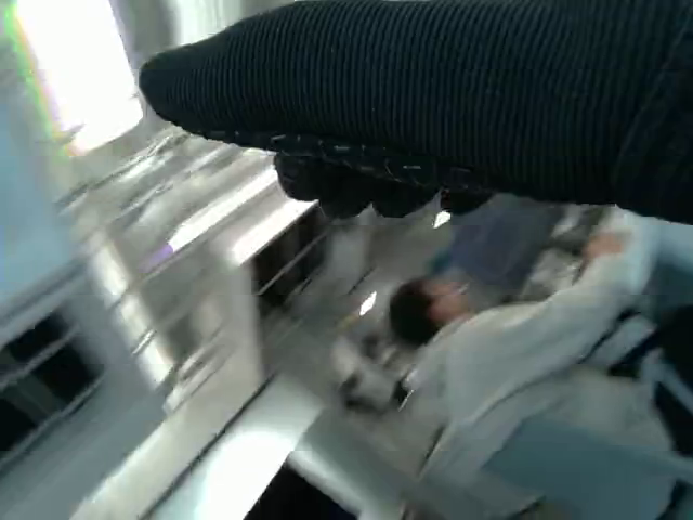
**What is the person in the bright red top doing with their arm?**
The person's top is not red but whitish, and their arm is stretched out.

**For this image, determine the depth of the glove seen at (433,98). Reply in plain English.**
That's 6.1 cm.

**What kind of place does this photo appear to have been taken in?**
An indoor workspace

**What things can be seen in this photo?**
A dark ribbed glove or gripper cover, a dark-haired person in pale clothing, pale metallic-looking surfaces and a bright light at the upper left are in view.

